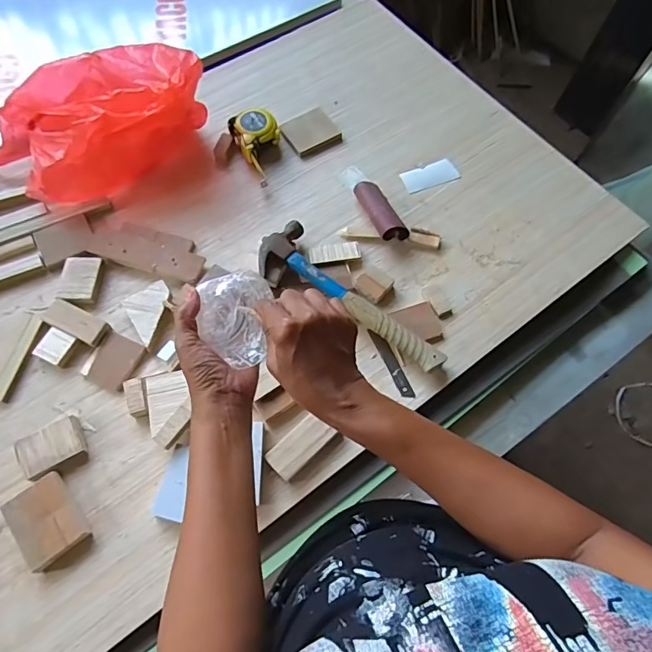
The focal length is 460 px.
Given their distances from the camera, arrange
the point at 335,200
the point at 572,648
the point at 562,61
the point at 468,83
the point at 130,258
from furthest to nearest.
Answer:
the point at 562,61 > the point at 468,83 > the point at 335,200 > the point at 130,258 > the point at 572,648

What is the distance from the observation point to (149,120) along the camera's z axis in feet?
2.045

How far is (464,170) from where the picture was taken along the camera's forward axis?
720 mm

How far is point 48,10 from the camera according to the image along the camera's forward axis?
66.65 inches

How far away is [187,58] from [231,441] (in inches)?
21.50

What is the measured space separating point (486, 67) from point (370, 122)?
4.826ft

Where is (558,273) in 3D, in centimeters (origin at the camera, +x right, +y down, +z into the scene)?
(32.9, -7.5, 65.0)

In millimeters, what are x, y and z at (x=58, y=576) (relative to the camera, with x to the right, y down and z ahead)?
(-280, 262, 481)

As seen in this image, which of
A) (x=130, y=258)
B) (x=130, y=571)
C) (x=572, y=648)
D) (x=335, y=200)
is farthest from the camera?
(x=335, y=200)

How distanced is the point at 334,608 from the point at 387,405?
0.145 metres

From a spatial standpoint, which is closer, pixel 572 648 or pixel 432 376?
pixel 572 648

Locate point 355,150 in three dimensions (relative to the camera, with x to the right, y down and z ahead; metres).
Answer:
(0.047, -0.281, 0.734)

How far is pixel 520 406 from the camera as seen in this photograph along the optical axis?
63.4 centimetres

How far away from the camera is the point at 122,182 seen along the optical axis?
67.8 cm

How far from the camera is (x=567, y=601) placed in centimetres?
20.6

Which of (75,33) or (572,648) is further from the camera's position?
(75,33)

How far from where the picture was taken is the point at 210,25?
2120 millimetres

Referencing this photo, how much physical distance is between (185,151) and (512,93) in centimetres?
168.3

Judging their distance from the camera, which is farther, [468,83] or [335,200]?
[468,83]

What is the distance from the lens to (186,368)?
0.397m

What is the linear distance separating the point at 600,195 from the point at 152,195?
0.679m

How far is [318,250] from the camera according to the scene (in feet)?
2.098

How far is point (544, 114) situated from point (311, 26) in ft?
4.592
